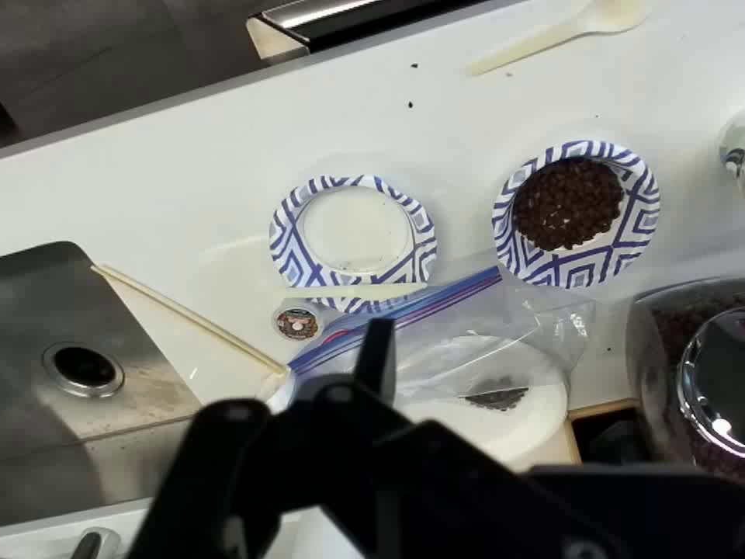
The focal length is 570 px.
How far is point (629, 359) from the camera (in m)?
0.613
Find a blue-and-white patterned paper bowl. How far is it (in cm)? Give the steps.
Pixel: (580, 266)
Opposite edges: (492, 213), (659, 213)
Size in the image = 659 - 492 = 167 px
Actual size ~ 14.9 cm
Depth = focal length * actual size / size in the image = 570 * 14.9 / 167 = 50.9 cm
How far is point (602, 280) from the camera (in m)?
0.551
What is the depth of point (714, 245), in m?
0.569
